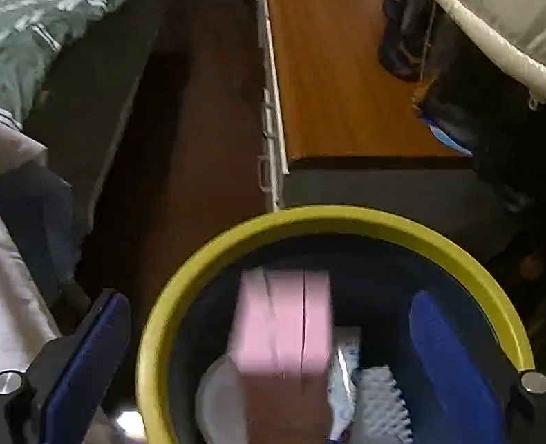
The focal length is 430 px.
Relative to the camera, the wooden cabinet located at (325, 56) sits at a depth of 722 mm.
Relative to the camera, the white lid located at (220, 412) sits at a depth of 279 mm.
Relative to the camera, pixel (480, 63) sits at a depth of 462 mm.
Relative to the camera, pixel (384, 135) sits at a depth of 570 mm.
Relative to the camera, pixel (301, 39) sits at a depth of 767 mm.
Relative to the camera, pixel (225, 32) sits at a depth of 2108 mm.
